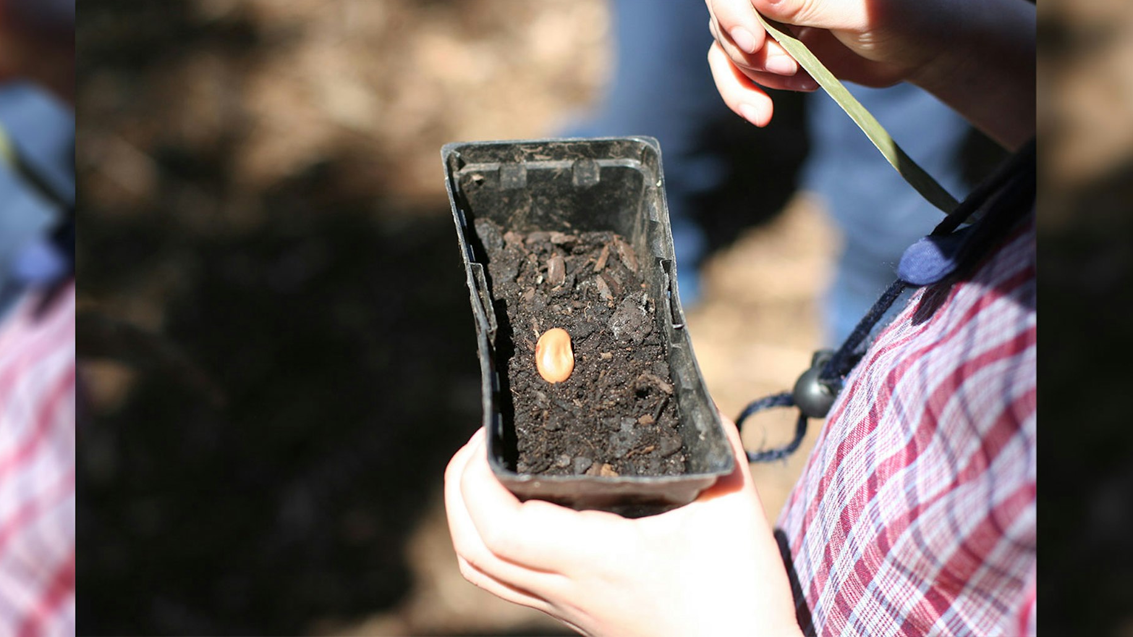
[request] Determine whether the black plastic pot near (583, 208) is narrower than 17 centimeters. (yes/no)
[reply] yes
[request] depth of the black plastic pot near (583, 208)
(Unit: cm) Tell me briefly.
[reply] Roughly 42.0 centimeters.
